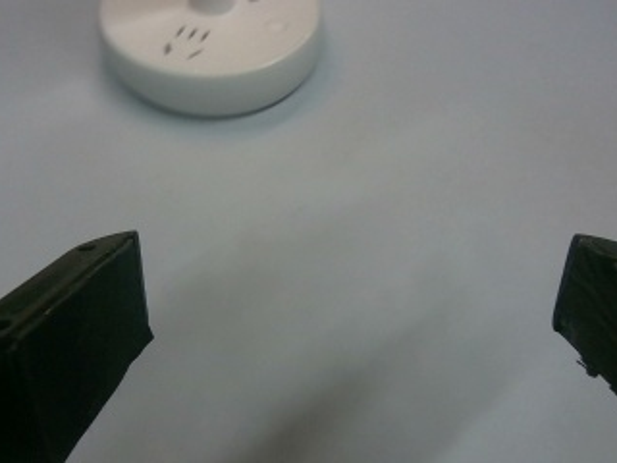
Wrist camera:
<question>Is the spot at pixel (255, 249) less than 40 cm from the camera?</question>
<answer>Yep</answer>
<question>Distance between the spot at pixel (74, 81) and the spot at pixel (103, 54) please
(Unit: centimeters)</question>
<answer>2.6 cm</answer>
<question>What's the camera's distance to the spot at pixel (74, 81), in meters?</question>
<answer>0.228 m</answer>
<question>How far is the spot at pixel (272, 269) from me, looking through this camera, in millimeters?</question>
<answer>180 mm</answer>
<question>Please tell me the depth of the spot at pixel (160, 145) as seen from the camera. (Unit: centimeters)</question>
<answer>21.0 cm</answer>
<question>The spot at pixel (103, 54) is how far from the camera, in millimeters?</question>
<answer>241 mm</answer>
